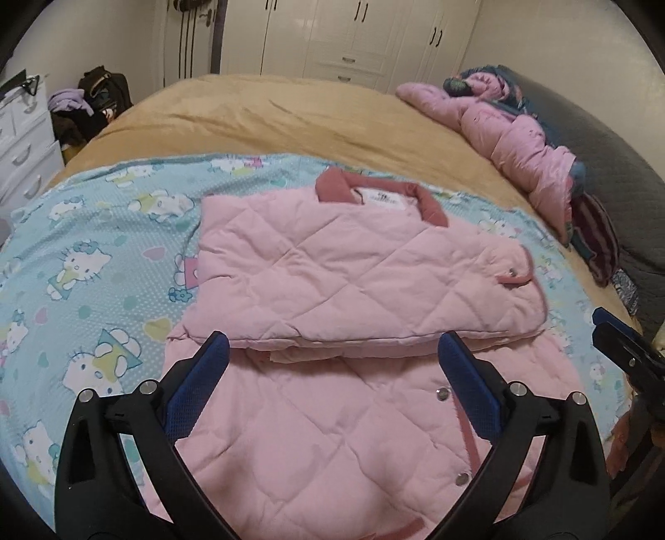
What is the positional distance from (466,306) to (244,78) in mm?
1483

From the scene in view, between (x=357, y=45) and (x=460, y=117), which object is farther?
(x=357, y=45)

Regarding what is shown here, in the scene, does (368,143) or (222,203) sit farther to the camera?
(368,143)

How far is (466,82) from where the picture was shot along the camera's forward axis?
3.334ft

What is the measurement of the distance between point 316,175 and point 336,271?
28.6cm

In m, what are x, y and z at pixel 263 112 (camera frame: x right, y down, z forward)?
(-0.212, -0.472, 0.676)

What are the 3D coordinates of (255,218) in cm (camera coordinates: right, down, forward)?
(-8.5, -5.1, 27.2)

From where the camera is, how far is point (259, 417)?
17.6 centimetres

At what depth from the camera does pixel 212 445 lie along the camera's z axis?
0.476 feet

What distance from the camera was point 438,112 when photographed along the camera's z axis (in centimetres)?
111.4

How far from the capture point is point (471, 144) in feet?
3.29

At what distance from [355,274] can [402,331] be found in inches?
2.72

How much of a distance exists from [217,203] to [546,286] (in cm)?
63.8

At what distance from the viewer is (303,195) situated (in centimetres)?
36.3

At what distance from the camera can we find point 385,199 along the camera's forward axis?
1.376ft

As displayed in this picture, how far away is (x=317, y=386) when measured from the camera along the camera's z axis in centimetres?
20.6

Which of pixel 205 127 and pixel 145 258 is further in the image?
pixel 205 127
